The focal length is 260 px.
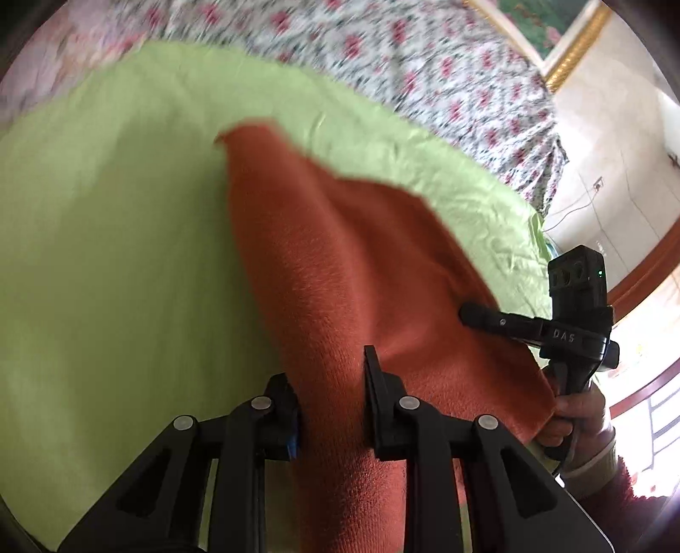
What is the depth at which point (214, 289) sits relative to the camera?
0.513ft

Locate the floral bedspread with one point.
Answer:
(382,51)

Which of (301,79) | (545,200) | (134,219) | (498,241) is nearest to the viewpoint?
(134,219)

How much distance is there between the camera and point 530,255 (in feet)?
1.717

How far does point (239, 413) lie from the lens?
7.0 cm

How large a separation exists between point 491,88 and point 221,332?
0.759 m

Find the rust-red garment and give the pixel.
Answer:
[340, 264]

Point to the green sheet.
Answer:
[106,255]

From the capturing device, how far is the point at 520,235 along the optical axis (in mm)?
560

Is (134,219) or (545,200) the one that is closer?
(134,219)

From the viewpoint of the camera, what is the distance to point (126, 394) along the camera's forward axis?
0.096m

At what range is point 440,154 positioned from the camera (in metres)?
0.499

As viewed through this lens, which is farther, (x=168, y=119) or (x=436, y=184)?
(x=436, y=184)

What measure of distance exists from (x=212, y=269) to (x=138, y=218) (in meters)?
0.075

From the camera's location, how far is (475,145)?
21.60 inches

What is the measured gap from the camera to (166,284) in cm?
14.0

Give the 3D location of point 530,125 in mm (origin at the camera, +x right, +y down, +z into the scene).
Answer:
(577, -479, 509)

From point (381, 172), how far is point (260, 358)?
332 mm

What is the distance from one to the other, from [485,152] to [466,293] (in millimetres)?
589

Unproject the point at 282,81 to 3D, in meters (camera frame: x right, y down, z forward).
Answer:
(-0.091, -0.351, 0.342)
